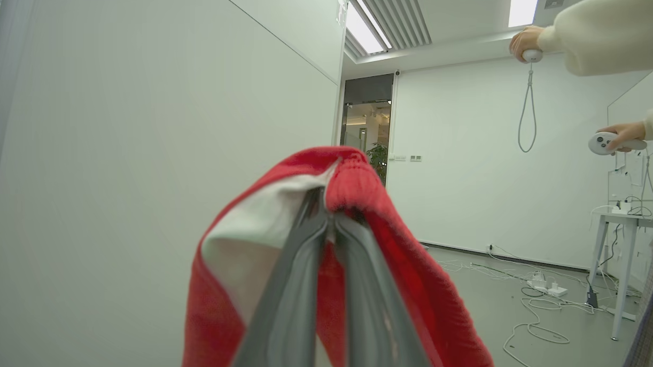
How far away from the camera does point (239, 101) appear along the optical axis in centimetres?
70.9

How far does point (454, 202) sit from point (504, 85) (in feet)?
4.493

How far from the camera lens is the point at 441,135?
304.6cm

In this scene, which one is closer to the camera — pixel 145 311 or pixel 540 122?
pixel 145 311

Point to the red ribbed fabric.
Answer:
[354,176]

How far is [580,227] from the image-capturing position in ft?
7.886

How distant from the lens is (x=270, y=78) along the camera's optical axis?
797mm

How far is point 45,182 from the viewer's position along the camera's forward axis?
0.403m

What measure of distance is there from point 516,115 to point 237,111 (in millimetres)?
3008

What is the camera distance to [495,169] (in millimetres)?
2758

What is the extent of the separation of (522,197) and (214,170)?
3013 mm

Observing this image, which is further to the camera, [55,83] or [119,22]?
[119,22]

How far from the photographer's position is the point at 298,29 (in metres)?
0.861

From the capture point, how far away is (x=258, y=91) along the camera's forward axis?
0.761 metres

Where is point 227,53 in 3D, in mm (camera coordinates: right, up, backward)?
(-259, 342, -659)

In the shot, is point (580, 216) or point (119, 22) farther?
point (580, 216)

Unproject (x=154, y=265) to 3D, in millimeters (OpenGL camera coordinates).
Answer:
(-377, -180, -565)

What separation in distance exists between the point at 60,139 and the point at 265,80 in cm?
51.2
